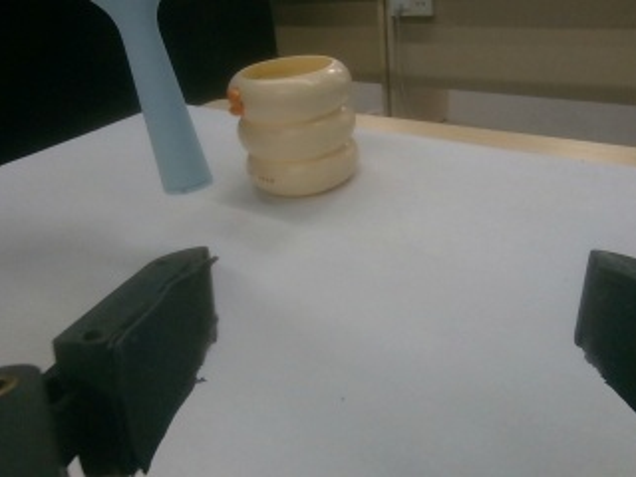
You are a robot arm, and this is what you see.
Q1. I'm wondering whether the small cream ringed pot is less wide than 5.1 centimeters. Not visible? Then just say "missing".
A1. nope

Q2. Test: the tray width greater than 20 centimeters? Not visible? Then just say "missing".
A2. missing

